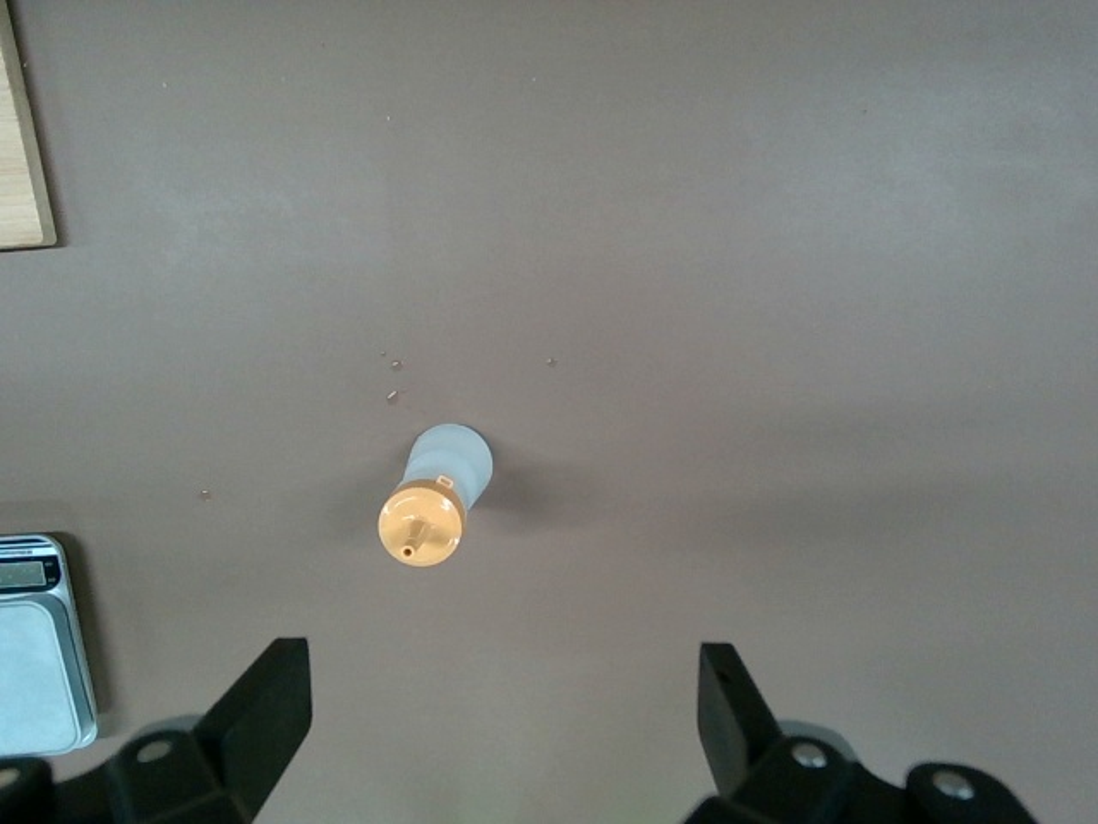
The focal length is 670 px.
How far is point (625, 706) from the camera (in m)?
0.620
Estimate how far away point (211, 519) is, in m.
0.582
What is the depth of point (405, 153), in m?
0.527
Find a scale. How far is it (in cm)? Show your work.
Pixel: (47, 702)
Opposite edges: (48, 536), (48, 754)
Apparent size = 754 - 536 = 218 px
Physical size ~ 19.6 cm
Depth = focal length * physical size / apparent size = 670 * 19.6 / 218 = 60.2 cm
